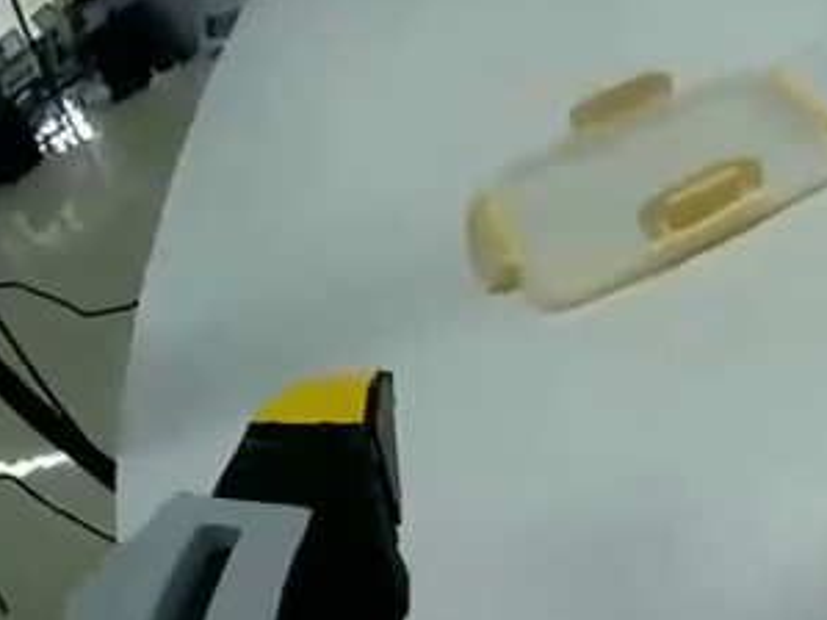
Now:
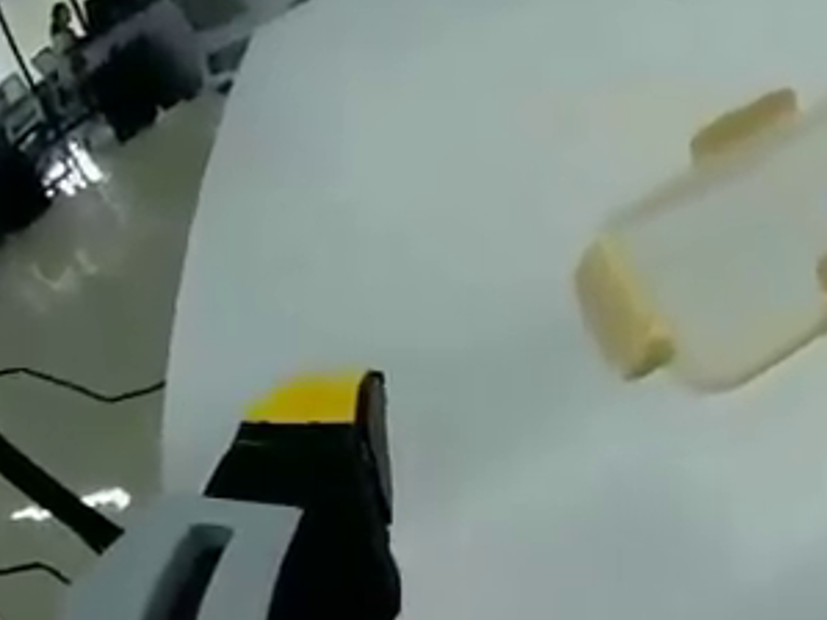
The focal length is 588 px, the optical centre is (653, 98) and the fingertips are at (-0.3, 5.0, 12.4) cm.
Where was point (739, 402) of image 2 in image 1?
[573, 321]
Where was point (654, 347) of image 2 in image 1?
[506, 270]
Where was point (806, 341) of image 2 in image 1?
[635, 280]
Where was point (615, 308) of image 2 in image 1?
[487, 240]
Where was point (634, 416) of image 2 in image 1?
[487, 324]
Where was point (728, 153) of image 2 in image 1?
[604, 125]
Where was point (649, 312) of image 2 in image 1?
[509, 244]
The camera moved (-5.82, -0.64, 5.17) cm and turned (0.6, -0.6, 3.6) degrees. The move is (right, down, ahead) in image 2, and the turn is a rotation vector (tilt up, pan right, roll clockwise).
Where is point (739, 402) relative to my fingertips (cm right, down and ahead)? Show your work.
Match in image 1: (573, 321)
Lens distortion: too large to triangulate
Depth by eye ≈ 18.6 cm
Right of the camera ≈ 3.0 cm
Down from the camera ≈ 10.7 cm
Offset = (right, down, depth) - fingertips = (3.0, 10.7, 18.6) - (-0.3, 5.0, 12.4) = (3.3, 5.7, 6.2) cm
Between the fingers? no
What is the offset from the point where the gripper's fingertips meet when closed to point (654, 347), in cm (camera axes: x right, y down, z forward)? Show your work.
Match in image 1: (506, 270)
Lens distortion: small
Without the rotation = (506, 270) rotated by (-0.6, 0.6, -3.6) degrees = (523, 285)
Parallax in x = 523 - 654 = -131 px
Pixels from centre = 523 - 653 = -130 px
Depth = (focal length * move right - pixels from centre * move ahead) / parallax = (588 * (-5.82) - (-130) * 5.17) / (-131) = (-3422.16 - (-672.1)) / (-131) = -2750.06 / (-131) = 21.0 cm
Right of the camera ≈ 0.0 cm
Down from the camera ≈ 9.5 cm
Offset = (right, down, depth) - fingertips = (0.0, 9.5, 21.0) - (-0.3, 5.0, 12.4) = (0.3, 4.5, 8.6) cm
Between the fingers? no
